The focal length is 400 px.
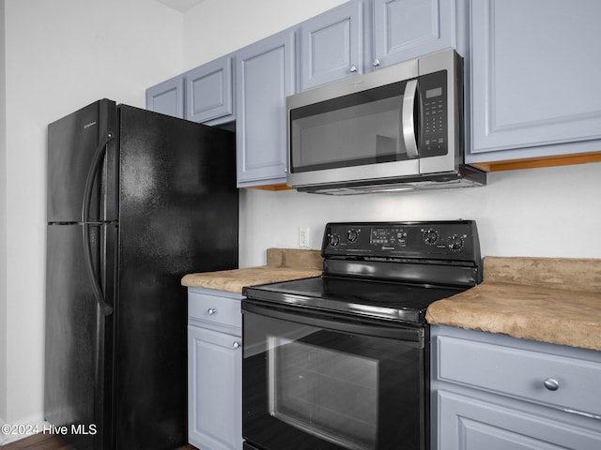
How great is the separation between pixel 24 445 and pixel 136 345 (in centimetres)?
96

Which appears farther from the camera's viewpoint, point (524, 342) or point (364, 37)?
point (364, 37)

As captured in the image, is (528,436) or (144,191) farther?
(144,191)

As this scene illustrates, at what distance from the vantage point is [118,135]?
181cm

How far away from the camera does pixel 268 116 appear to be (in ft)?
6.55

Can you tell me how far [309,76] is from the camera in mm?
1838

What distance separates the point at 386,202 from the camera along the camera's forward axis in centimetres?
196

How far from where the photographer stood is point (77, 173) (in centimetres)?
197

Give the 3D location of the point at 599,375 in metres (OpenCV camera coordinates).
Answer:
(0.69, 0.35, 0.93)

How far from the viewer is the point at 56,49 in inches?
93.6

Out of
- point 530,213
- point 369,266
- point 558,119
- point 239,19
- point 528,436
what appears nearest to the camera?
point 528,436

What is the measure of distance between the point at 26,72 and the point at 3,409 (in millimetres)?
1866

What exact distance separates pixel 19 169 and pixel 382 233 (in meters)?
2.02

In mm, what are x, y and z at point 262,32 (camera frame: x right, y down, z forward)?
(-242, -1229, 2543)

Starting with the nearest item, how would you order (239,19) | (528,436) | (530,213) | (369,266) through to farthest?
1. (528,436)
2. (530,213)
3. (369,266)
4. (239,19)

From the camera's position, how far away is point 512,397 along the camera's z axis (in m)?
1.05

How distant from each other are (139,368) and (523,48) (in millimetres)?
2003

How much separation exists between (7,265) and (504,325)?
242 cm

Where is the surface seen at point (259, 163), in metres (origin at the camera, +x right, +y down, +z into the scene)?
(-0.21, -0.31, 2.04)

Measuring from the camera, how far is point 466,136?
4.62 ft

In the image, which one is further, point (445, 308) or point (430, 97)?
point (430, 97)

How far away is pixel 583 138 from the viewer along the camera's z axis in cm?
118

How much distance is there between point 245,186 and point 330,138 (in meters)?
0.63
